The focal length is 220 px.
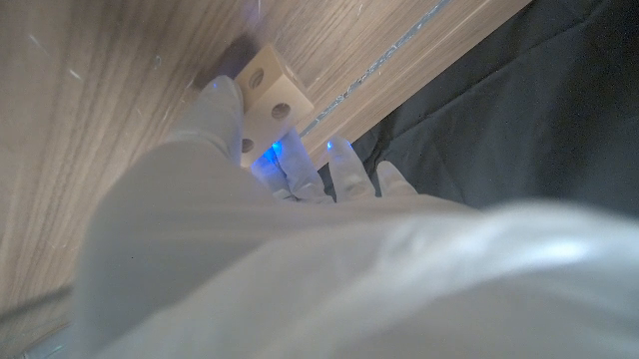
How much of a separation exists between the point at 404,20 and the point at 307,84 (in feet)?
0.370

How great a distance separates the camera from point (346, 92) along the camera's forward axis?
28.6cm

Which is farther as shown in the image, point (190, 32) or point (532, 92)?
point (532, 92)

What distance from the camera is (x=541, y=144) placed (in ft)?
1.358

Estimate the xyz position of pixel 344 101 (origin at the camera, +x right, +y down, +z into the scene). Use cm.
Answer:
(4.2, -10.7, 30.6)

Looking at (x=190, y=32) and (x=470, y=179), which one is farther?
(x=470, y=179)

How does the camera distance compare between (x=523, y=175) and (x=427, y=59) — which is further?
(x=523, y=175)

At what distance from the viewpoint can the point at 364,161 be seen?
0.553 metres

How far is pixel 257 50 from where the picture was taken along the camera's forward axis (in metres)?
0.150

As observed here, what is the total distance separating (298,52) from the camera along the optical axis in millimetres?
174

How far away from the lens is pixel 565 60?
387 mm

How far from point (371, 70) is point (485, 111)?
12.68 inches

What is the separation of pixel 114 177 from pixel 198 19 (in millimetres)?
139

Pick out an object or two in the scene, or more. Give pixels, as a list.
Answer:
- pale wooden block [268,85]

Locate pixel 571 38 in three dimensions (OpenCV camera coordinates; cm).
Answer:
(44.0, -23.2, 38.1)

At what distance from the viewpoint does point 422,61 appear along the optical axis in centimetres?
34.6

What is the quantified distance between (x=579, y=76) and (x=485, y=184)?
214mm

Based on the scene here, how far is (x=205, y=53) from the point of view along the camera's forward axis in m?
0.131
